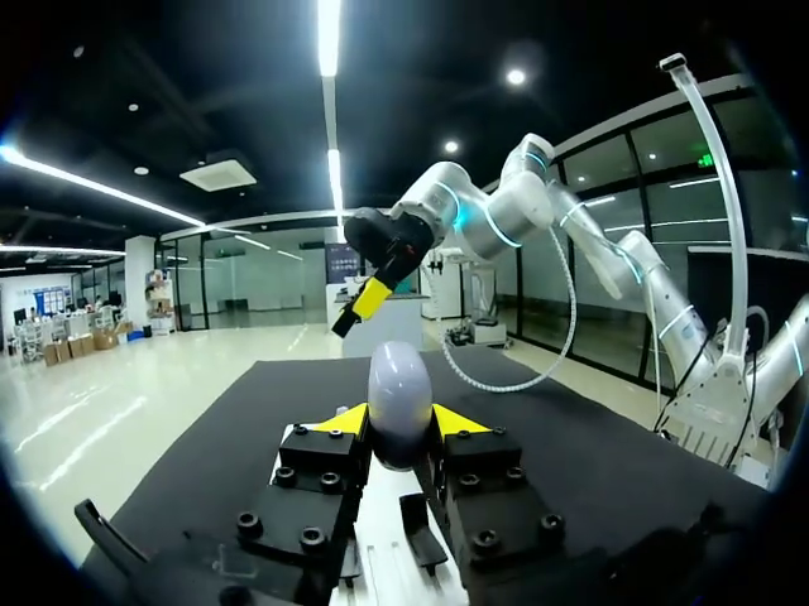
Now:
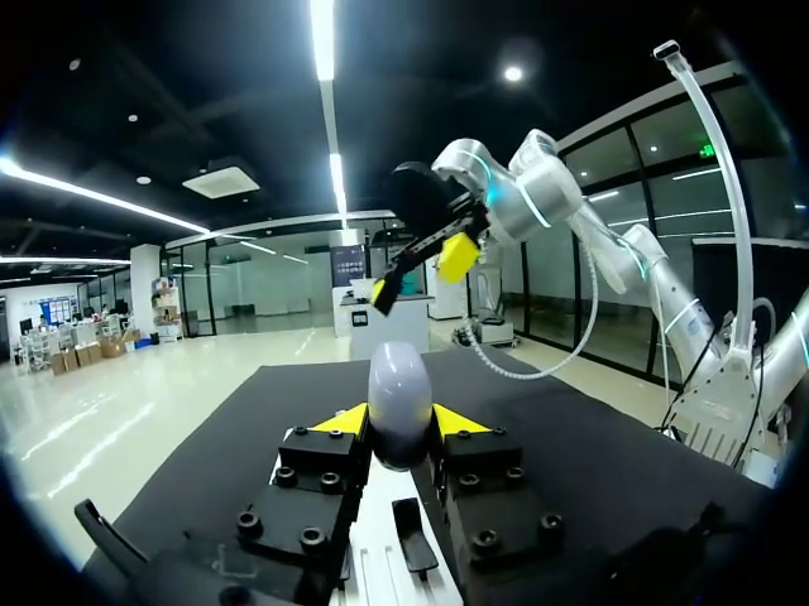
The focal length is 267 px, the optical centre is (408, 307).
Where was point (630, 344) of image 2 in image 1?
[622, 348]
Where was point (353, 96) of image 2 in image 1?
[355, 94]
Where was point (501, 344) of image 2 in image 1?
[494, 344]
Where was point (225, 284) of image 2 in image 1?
[219, 278]
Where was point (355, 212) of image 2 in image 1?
[352, 209]
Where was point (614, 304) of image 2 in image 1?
[607, 309]
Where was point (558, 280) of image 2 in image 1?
[552, 284]
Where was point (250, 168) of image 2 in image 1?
[249, 162]
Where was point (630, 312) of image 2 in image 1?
[622, 317]
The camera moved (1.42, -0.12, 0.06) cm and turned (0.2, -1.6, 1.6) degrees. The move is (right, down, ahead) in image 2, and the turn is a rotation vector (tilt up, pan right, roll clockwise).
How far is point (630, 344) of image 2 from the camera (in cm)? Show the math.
Match in image 1: (622, 348)
Lens distortion: too large to triangulate
Depth by eye ≈ 184.2 cm
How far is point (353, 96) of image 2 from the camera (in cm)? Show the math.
Match in image 1: (355, 94)
Lens distortion: too large to triangulate
Depth by eye ≈ 185.9 cm
